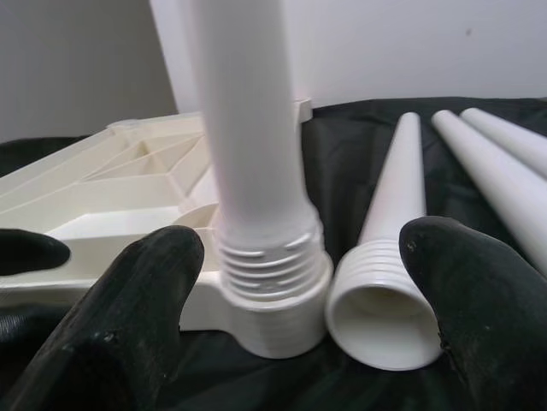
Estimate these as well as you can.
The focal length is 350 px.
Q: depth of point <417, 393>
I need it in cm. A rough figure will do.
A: ~12 centimetres
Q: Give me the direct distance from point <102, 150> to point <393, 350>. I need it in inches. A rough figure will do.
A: ~18 inches
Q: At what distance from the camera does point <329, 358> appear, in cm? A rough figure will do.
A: ~15 centimetres
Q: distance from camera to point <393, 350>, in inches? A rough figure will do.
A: ~6 inches
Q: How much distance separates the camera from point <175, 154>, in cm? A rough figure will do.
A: ~41 centimetres
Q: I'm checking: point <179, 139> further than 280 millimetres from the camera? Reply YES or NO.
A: YES
